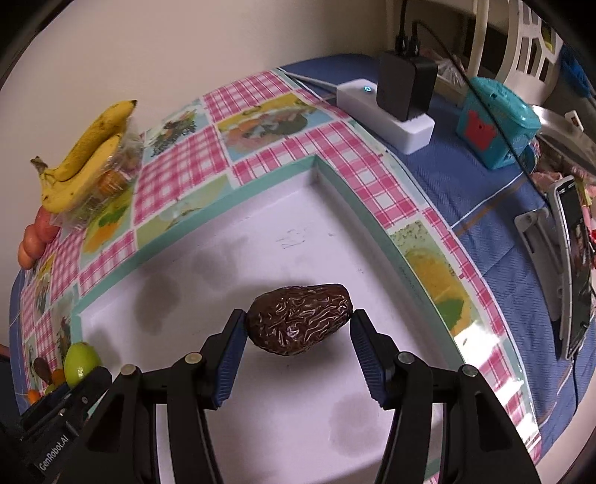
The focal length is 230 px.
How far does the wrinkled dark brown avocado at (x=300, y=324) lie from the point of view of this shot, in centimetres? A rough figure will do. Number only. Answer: 10
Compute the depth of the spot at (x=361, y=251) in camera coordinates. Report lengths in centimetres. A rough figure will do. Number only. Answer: 15
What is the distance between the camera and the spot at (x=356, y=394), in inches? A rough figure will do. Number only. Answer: 5
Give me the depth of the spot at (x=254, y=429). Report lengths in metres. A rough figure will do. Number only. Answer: 0.12
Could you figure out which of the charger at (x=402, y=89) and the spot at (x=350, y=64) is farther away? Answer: spot at (x=350, y=64)
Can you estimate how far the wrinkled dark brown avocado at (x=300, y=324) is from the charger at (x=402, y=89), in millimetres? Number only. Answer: 201
